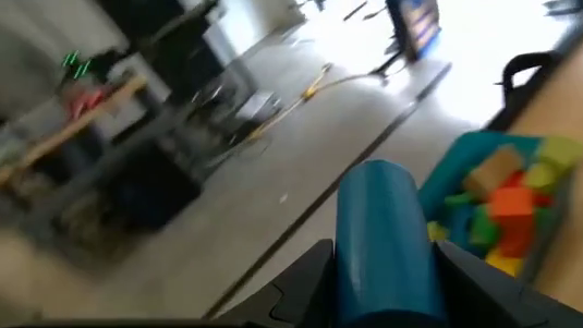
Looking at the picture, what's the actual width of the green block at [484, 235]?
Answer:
2.6 cm
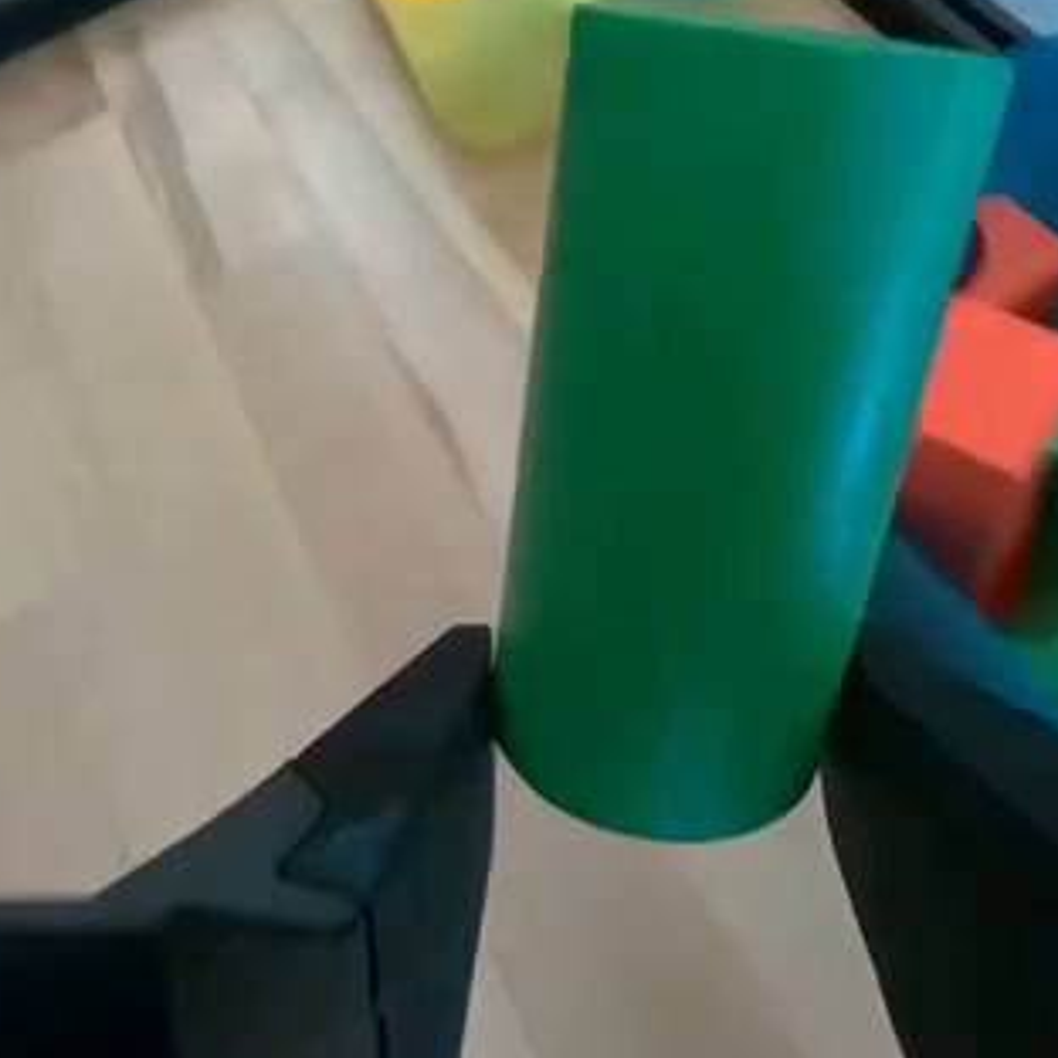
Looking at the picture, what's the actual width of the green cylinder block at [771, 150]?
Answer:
2.9 cm
